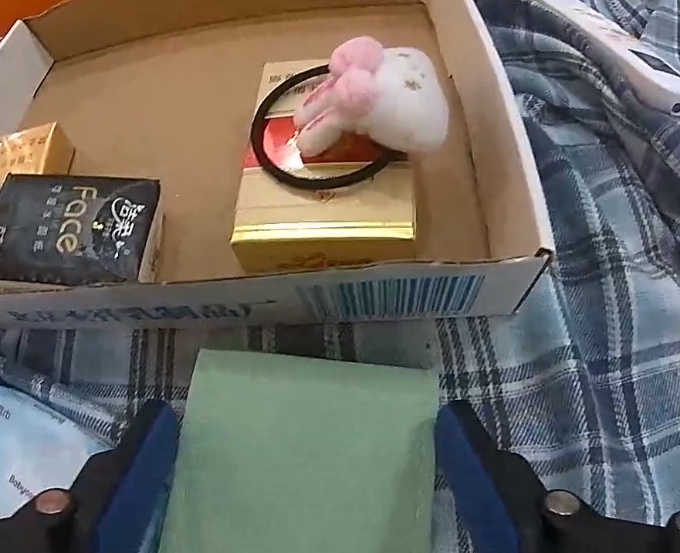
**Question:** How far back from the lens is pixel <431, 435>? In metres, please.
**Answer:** 0.119 metres

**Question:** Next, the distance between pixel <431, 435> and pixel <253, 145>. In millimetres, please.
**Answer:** 107 millimetres

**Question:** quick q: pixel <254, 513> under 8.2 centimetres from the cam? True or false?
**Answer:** False

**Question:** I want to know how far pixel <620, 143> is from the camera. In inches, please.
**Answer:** 6.5 inches

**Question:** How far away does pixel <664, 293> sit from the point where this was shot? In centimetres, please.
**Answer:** 13.3 centimetres

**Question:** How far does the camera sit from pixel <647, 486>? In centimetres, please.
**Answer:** 10.9 centimetres

